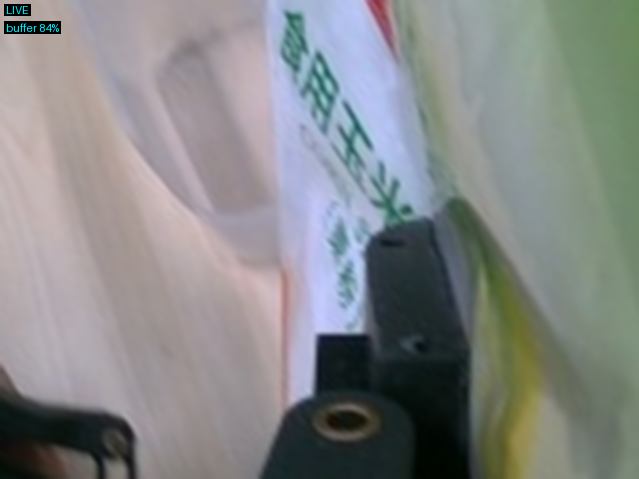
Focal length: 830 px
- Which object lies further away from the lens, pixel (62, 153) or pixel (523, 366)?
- pixel (62, 153)
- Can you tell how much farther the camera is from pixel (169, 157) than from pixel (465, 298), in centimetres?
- roughly 28.0 cm
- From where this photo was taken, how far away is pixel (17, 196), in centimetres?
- roughly 36.6 cm
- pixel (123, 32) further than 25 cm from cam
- yes
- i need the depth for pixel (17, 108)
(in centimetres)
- roughly 39.0 cm
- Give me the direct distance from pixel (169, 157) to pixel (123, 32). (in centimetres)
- roughly 6.0 cm
